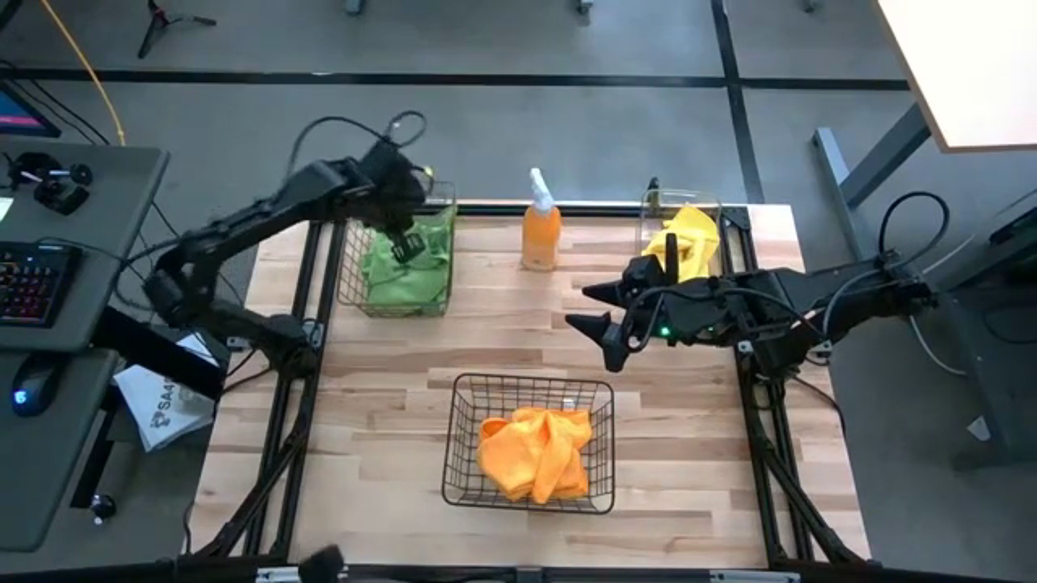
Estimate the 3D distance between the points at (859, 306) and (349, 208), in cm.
76.3
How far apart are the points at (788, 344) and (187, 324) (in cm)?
92.2
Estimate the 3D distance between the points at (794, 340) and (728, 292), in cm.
40.8
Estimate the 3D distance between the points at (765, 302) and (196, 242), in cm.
70.2
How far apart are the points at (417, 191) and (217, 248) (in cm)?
32.1
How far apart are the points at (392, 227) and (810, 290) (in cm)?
64.6
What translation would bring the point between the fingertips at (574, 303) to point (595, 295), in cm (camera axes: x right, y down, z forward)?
3.2, -1.1, 1.4
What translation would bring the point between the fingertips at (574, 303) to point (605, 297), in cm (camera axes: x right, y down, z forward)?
4.5, -0.9, 1.0
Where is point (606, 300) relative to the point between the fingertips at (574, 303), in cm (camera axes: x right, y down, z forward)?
4.8, -0.4, 1.2
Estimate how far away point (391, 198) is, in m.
0.868
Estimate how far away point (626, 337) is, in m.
0.624
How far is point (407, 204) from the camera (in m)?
0.869
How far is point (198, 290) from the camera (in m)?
0.664
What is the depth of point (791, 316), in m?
0.588
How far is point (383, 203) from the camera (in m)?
0.844
